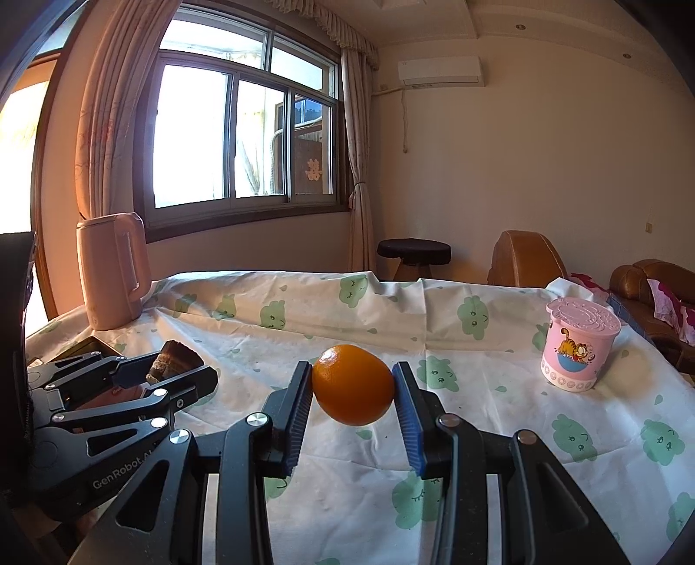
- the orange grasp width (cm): 3.8
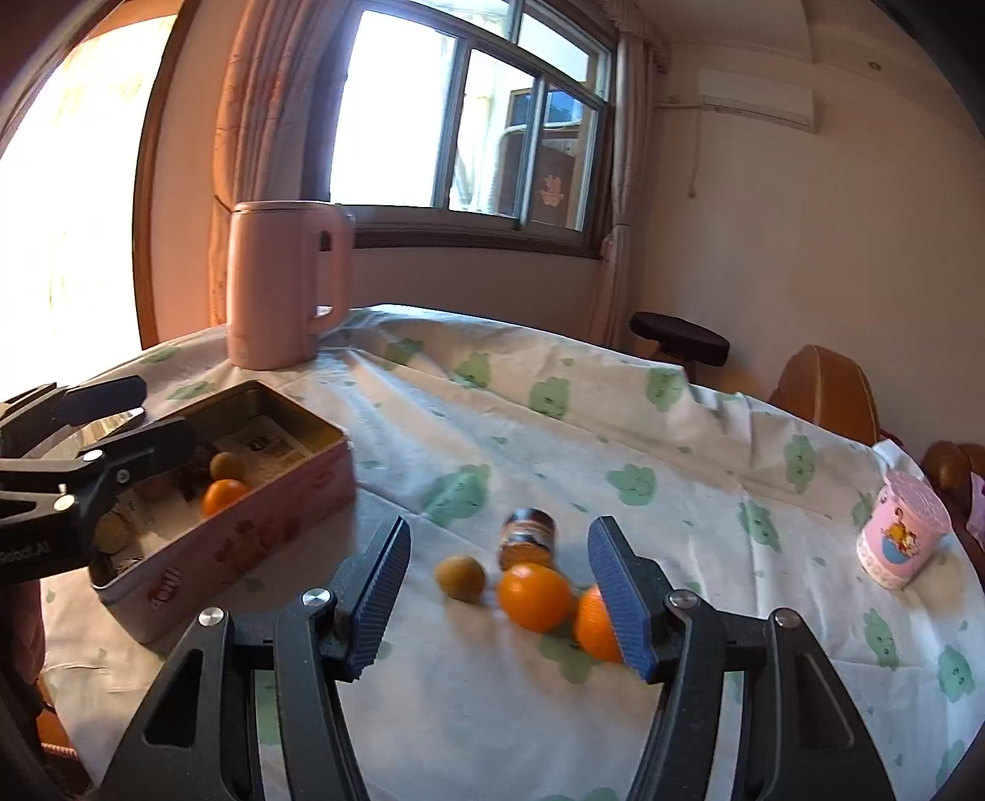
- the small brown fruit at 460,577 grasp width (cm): 2.8
